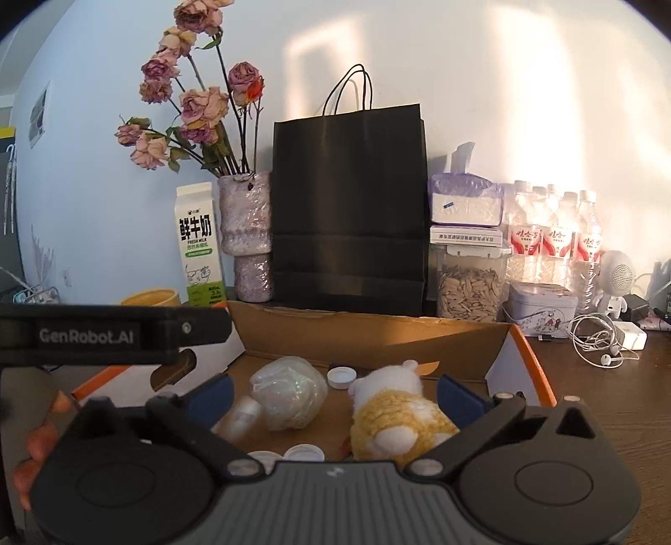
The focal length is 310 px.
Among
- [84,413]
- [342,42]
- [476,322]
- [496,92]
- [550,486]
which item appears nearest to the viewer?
[550,486]

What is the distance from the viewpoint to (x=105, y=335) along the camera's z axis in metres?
0.090

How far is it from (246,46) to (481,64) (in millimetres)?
510

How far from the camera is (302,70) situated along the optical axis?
1.651 feet

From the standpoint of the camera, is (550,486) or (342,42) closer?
(550,486)

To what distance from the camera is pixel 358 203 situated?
0.455 m

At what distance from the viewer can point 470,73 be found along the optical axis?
406 mm

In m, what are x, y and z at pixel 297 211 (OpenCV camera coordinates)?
(-0.064, -0.149, 0.497)

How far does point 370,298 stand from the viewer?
19.25 inches

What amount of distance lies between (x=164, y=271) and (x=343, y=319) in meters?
0.712

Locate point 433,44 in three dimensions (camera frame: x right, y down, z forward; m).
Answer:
(0.177, -0.475, 0.406)

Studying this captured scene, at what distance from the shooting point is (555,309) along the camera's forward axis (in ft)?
1.224

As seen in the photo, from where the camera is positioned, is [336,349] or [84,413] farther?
[336,349]

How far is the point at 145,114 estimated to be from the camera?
674mm

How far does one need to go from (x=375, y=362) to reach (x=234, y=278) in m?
0.404

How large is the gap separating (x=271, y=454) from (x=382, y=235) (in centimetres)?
34.2

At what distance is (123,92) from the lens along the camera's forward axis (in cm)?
68.0

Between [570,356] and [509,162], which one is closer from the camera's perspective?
[570,356]

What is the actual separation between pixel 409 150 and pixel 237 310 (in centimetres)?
31.5

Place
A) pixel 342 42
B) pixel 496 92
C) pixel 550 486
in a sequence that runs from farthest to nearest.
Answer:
pixel 342 42, pixel 496 92, pixel 550 486

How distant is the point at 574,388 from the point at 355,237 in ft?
1.220

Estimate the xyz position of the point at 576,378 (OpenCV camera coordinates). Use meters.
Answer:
(0.284, 0.090, 0.282)

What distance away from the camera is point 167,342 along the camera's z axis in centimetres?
11.2
